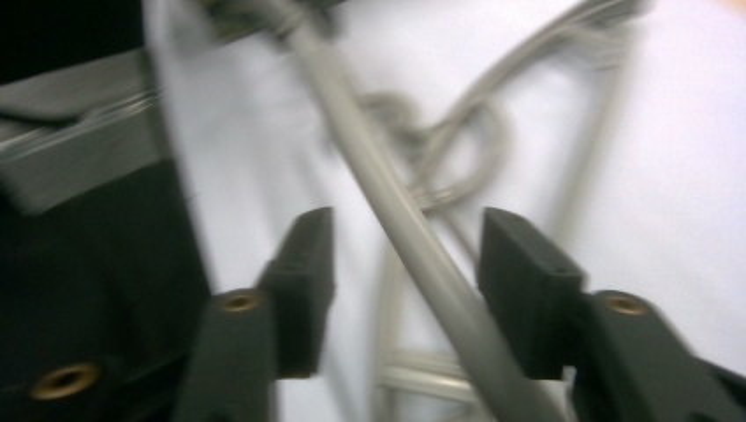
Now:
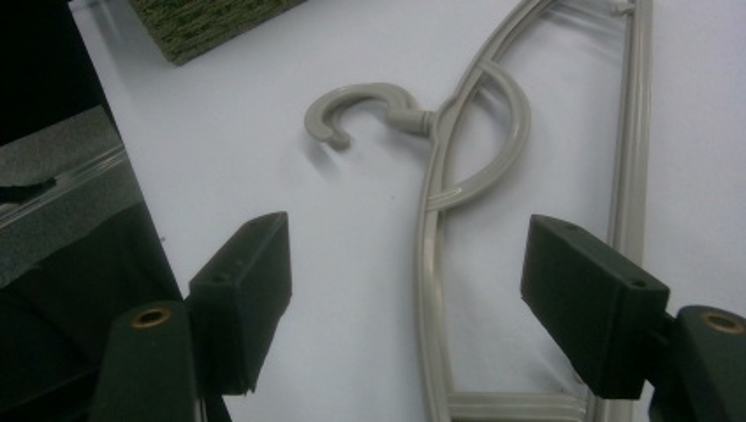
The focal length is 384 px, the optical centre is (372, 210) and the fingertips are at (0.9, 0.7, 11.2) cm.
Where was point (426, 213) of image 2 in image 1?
[408, 211]
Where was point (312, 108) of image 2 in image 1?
[329, 111]
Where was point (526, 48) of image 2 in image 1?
[520, 83]
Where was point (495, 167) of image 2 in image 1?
[473, 180]
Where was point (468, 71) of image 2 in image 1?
[466, 98]
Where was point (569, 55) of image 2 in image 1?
[555, 95]
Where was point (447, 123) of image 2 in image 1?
[441, 140]
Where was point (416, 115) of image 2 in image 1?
[415, 130]
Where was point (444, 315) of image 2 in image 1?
[403, 296]
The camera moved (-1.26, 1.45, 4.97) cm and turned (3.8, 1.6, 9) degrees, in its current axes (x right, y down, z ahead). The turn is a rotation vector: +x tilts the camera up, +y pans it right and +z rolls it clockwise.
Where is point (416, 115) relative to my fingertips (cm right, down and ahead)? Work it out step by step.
In image 1: (415, 130)
Lens distortion: small
Corrected for the turn = (415, 130) rotated by (-3.8, -1.6, -9) degrees = (393, 152)
Shift in y = 152 − 115 = 37 px
Pixels from centre = 152 − 210 = -58 px
Depth = (focal length × move down − pixels from centre × move ahead) ÷ shift = (384 × 1.45 − (-58) × 4.97) ÷ 37 = (556.8 − (-288.26)) ÷ 37 = 845.06 ÷ 37 = 22.8 cm
Right of the camera = (x − centre x) × depth ÷ focal length = (416 − 372) × 22.8 ÷ 384 = 2.6 cm
Down from the camera = (y − centre y) × depth ÷ focal length = (115 − 210) × 22.8 ÷ 384 = -5.6 cm
Offset = (right, down, depth) − fingertips = (2.6, -5.6, 22.8) − (0.9, 0.7, 11.2) = (1.7, -6.3, 11.6) cm
Would closing now pinch that exact spot? no
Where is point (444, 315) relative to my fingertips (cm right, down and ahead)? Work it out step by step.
In image 1: (403, 296)
Lens distortion: small
Corrected for the turn = (403, 296) rotated by (-3.8, -1.6, -9) degrees = (408, 318)
Shift in x = 408 − 444 = -36 px
Pixels from centre = 408 − 372 = 36 px
Depth = (focal length × move right − pixels from centre × move ahead) ÷ shift = (384 × (-1.26) − 36 × 4.97) ÷ (-36) = (-483.84 − 178.92) ÷ (-36) = -662.76 ÷ (-36) = 18.4 cm
Right of the camera = (x − centre x) × depth ÷ focal length = (444 − 372) × 18.4 ÷ 384 = 3.4 cm
Down from the camera = (y − centre y) × depth ÷ focal length = (315 − 210) × 18.4 ÷ 384 = 5.0 cm
Offset = (right, down, depth) − fingertips = (3.4, 5.0, 18.4) − (0.9, 0.7, 11.2) = (2.5, 4.3, 7.2) cm
Would closing now pinch that exact spot? no
